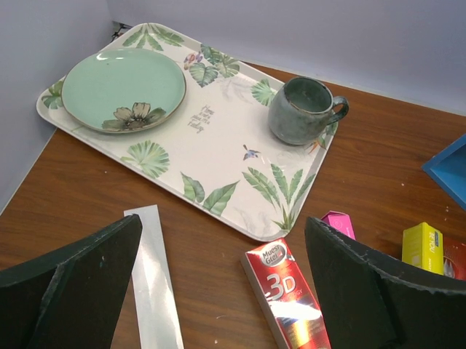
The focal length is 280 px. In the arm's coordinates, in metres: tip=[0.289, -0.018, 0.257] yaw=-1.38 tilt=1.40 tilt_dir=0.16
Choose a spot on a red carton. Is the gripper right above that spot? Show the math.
Red carton: pixel (287, 301)
Where the gripper would land: (203, 297)
Gap right in the picture ≈ 0.097 m
Gap up in the picture ≈ -0.009 m
Picture right, in the arm's axes = (cos(yaw), sin(yaw)) = (cos(-1.38), sin(-1.38)) = (0.190, -0.982)
Picture up, in the arm's axes = (-sin(yaw), cos(yaw)) = (0.982, 0.190)
Move = gap right × picture right + gap up × picture up = 0.097 × (0.190, -0.982) + (-0.009) × (0.982, 0.190) = (0.010, -0.097) m
Goal = tip + move = (0.289, -0.018) + (0.010, -0.097) = (0.299, -0.115) m
Length of the move = √(0.010² + (-0.097)²) = 0.098 m
Lined up (within 0.02 m)? 0.098 ≥ 0.02, so no
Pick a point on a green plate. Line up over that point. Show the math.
Green plate: pixel (121, 90)
Where the gripper would land: (203, 297)
Gap right in the picture ≈ -0.157 m
Gap up in the picture ≈ 0.322 m
Picture right, in the arm's axes = (cos(yaw), sin(yaw)) = (cos(-1.38), sin(-1.38)) = (0.190, -0.982)
Picture up, in the arm's axes = (-sin(yaw), cos(yaw)) = (0.982, 0.190)
Move = gap right × picture right + gap up × picture up = -0.157 × (0.190, -0.982) + 0.322 × (0.982, 0.190) = (0.286, 0.215) m
Goal = tip + move = (0.289, -0.018) + (0.286, 0.215) = (0.575, 0.197) m
Length of the move = √(0.286² + 0.215²) = 0.358 m
Lined up before moving (within 0.02 m)? 0.358 ≥ 0.02, so no
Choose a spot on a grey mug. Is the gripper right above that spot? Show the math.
Grey mug: pixel (301, 112)
Where the gripper would land: (203, 297)
Gap right in the picture ≈ 0.126 m
Gap up in the picture ≈ 0.239 m
Picture right, in the arm's axes = (cos(yaw), sin(yaw)) = (cos(-1.38), sin(-1.38)) = (0.190, -0.982)
Picture up, in the arm's axes = (-sin(yaw), cos(yaw)) = (0.982, 0.190)
Move = gap right × picture right + gap up × picture up = 0.126 × (0.190, -0.982) + 0.239 × (0.982, 0.190) = (0.259, -0.078) m
Goal = tip + move = (0.289, -0.018) + (0.259, -0.078) = (0.548, -0.096) m
Length of the move = √(0.259² + (-0.078)²) = 0.270 m
Lined up (within 0.02 m)? 0.270 ≥ 0.02, so no
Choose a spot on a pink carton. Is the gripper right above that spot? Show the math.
Pink carton: pixel (338, 219)
Where the gripper would land: (203, 297)
Gap right in the picture ≈ 0.183 m
Gap up in the picture ≈ 0.098 m
Picture right, in the arm's axes = (cos(yaw), sin(yaw)) = (cos(-1.38), sin(-1.38)) = (0.190, -0.982)
Picture up, in the arm's axes = (-sin(yaw), cos(yaw)) = (0.982, 0.190)
Move = gap right × picture right + gap up × picture up = 0.183 × (0.190, -0.982) + 0.098 × (0.982, 0.190) = (0.131, -0.161) m
Goal = tip + move = (0.289, -0.018) + (0.131, -0.161) = (0.420, -0.179) m
Length of the move = √(0.131² + (-0.161)²) = 0.208 m
Lined up (within 0.02 m)? 0.208 ≥ 0.02, so no
